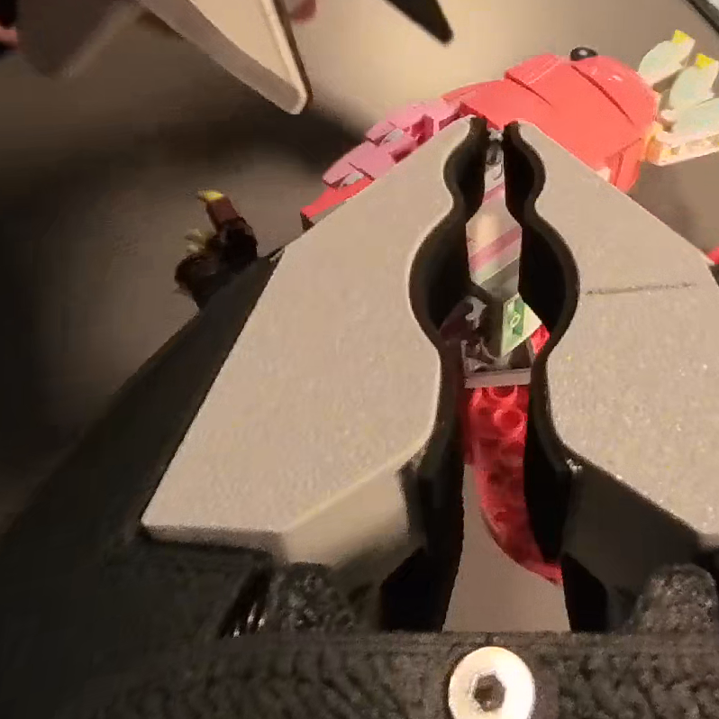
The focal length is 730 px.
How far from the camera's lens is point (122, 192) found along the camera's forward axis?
0.22 meters

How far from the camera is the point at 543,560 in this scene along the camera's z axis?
6.19 inches

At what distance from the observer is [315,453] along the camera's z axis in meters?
0.08

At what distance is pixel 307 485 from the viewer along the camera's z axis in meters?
0.07

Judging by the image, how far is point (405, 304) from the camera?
0.297 feet

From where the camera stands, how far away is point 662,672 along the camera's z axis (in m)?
0.06

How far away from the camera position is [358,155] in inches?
6.04

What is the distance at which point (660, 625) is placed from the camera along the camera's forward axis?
0.06 metres

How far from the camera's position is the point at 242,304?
9.5 centimetres
